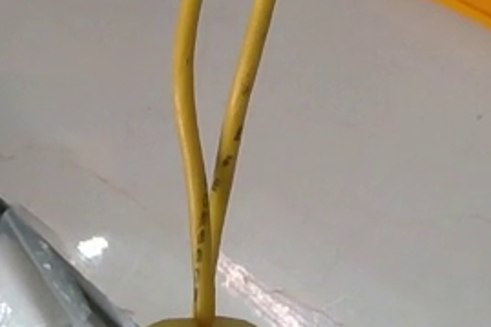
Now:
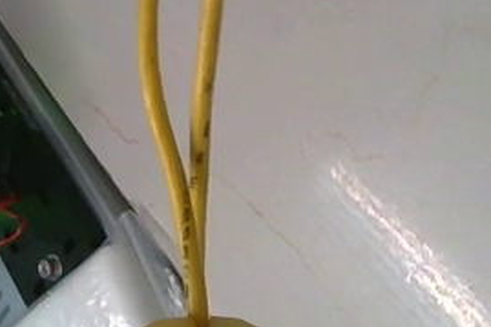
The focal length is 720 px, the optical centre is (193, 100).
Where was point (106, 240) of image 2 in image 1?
out of view
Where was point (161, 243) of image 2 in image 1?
[37, 229]
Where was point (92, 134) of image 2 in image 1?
out of view
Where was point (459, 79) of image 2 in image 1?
[216, 47]
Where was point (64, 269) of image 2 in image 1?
out of view
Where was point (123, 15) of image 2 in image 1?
out of view
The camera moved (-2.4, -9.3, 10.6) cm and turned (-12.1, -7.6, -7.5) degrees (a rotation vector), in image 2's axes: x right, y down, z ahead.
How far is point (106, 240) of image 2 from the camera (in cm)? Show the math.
Same point in image 1: out of view, so can't triangulate
Depth by eye ~ 35.1 cm
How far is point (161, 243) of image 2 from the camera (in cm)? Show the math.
Same point in image 1: (37, 229)
Lens distortion: small
With the camera's turn undone = (37, 229) rotated by (12.1, 7.6, 7.5) degrees = (131, 60)
Shift in y = 60 - 243 = -183 px
Pixels from centre = 60 - 100 = -40 px
Depth = (focal length * move down - pixels from centre * move ahead) / shift = (720 * (-9.3) - (-40) * 10.6) / (-183) = (-6696 - (-424)) / (-183) = -6272 / (-183) = 34.3 cm
